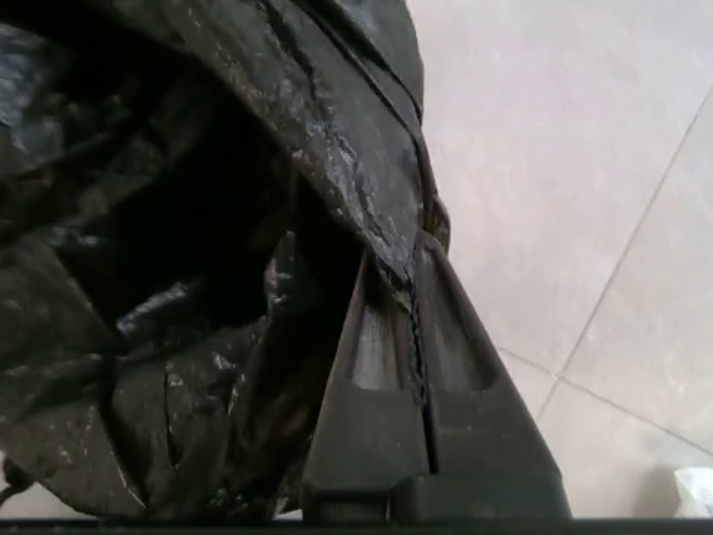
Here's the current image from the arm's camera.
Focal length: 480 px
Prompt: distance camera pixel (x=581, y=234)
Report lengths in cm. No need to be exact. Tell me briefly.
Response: It's about 36 centimetres away.

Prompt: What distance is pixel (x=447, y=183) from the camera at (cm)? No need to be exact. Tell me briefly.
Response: 38 centimetres.

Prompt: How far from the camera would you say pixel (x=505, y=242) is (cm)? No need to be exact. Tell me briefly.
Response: The camera is 37 centimetres from pixel (x=505, y=242).

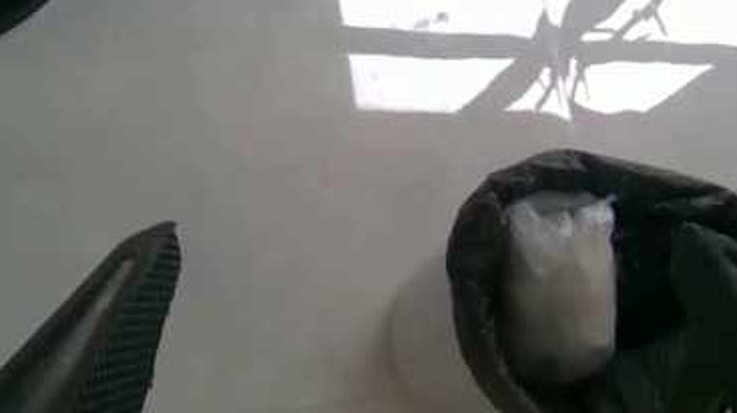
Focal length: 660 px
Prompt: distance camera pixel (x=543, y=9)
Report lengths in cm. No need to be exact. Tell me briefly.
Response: It's about 92 centimetres away.

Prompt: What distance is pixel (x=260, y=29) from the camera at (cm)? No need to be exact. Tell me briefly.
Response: 80 centimetres.

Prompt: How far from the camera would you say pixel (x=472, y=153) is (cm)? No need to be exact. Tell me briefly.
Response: The camera is 82 centimetres from pixel (x=472, y=153).

